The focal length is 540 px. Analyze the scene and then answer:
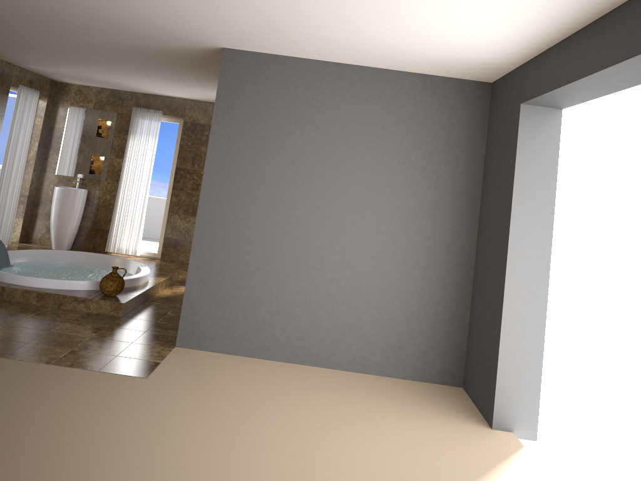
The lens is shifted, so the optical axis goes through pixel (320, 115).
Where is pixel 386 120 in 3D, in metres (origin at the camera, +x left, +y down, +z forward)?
(-0.56, 0.04, 4.60)

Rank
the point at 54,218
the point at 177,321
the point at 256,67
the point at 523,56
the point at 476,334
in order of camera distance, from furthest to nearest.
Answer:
the point at 54,218
the point at 177,321
the point at 256,67
the point at 476,334
the point at 523,56

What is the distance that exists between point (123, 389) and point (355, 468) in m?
1.56

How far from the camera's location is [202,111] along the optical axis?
27.8 ft

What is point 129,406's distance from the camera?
3209 mm

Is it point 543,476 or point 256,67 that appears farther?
point 256,67

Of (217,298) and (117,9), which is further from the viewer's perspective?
(217,298)

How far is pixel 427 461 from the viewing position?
3.03 metres

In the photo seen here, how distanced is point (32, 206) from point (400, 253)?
6344 mm

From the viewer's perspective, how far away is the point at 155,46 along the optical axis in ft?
16.5

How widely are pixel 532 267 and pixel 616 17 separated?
1.85 metres

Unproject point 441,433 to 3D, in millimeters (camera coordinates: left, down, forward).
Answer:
(-762, 2005, 3422)

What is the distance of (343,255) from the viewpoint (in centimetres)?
446

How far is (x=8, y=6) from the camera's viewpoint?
429 centimetres

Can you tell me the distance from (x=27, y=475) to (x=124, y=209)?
607cm

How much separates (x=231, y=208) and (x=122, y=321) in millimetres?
1528

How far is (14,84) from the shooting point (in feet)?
24.2

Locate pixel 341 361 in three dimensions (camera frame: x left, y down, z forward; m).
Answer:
(-0.17, 1.97, 4.35)

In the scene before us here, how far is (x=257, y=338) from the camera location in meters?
4.38

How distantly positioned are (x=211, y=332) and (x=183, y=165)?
4.29 meters

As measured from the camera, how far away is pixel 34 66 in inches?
287

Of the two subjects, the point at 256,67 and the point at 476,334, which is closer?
the point at 476,334

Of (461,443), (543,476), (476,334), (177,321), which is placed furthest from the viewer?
(177,321)
